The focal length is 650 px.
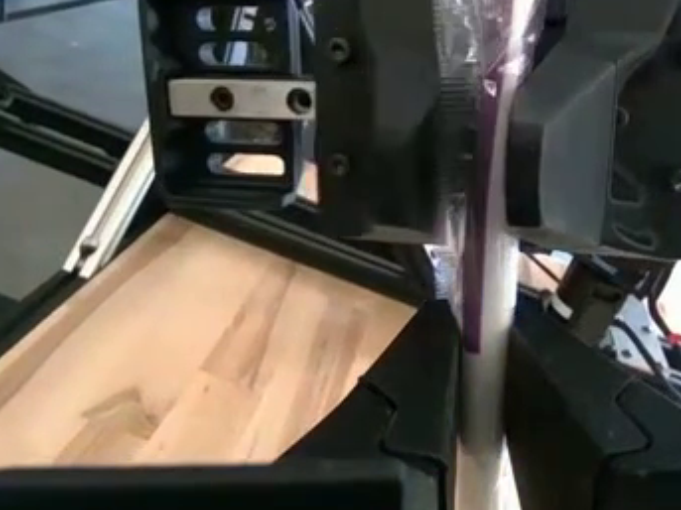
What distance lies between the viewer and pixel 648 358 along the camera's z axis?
0.521 m

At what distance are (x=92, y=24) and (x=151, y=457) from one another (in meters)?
3.263

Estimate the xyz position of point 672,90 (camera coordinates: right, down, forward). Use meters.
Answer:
(0.063, -0.032, 0.116)

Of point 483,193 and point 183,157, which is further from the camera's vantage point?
point 183,157

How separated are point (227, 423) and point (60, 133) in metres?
0.331

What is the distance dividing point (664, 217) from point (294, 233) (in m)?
0.442

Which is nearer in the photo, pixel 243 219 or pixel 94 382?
pixel 94 382

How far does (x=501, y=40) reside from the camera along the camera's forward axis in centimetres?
9.3

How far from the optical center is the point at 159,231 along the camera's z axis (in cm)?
53.2

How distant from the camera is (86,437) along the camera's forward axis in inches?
14.26

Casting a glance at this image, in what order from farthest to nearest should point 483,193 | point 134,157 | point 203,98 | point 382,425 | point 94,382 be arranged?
point 134,157 > point 94,382 > point 203,98 > point 483,193 > point 382,425

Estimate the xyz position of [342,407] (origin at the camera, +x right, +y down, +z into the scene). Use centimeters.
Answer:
(0.0, 1.6, 7.0)

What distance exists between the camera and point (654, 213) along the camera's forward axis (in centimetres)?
12.3

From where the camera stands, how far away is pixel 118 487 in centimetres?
3.7

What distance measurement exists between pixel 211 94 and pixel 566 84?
0.095 m

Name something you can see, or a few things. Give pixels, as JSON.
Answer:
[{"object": "thin wrapped toothbrush", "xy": [481, 149]}]

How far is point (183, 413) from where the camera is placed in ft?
1.285

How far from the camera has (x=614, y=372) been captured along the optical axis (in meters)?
0.076
